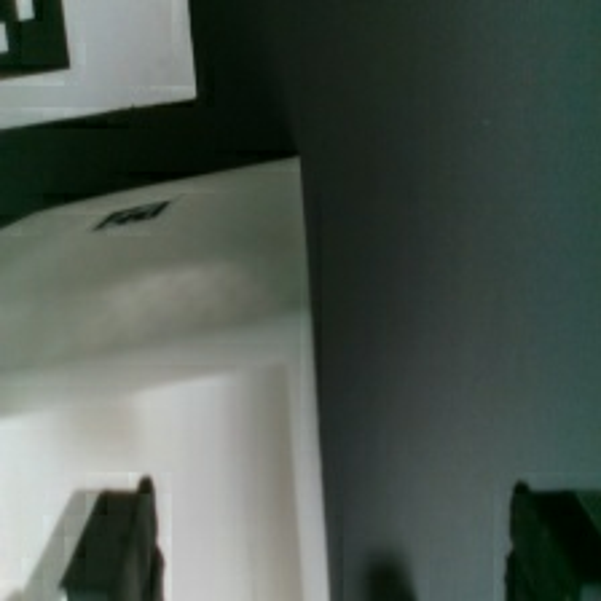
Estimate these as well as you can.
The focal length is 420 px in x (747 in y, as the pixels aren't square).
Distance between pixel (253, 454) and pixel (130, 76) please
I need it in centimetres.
10.8 centimetres
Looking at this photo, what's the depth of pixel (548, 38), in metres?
0.177 metres
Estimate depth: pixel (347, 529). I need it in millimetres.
210 millimetres
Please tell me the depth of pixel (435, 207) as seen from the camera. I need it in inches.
7.3 inches
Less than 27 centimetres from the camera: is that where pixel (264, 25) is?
yes
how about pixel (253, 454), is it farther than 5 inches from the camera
yes
